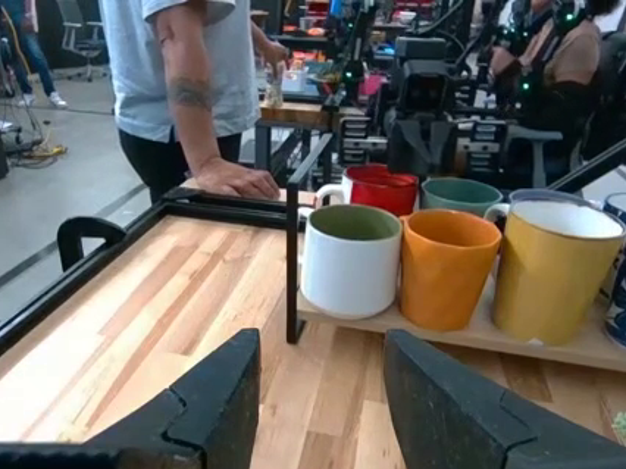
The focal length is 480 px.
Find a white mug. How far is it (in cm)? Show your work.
Pixel: (349, 259)
Opposite edges: (300, 261), (398, 261)
Size in the image = 398 - 300 = 98 px
Actual size ≈ 9.7 cm
Distance from the camera = focal length * actual size / size in the image = 480 * 9.7 / 98 = 47.5 cm
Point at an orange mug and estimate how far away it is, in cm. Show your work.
Pixel: (444, 294)
Opposite edges: (448, 330), (452, 211)
Size in the image = sqrt((452 - 448)^2 + (330 - 211)^2) = 119 px
Actual size ≈ 12.1 cm
Distance from the camera = focal length * actual size / size in the image = 480 * 12.1 / 119 = 48.8 cm
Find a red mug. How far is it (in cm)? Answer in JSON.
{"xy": [378, 188], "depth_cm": 52.3}
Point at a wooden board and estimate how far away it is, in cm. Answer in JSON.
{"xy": [191, 287], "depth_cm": 61.7}
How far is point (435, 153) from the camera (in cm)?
48.4
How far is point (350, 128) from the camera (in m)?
0.539
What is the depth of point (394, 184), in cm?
53.9
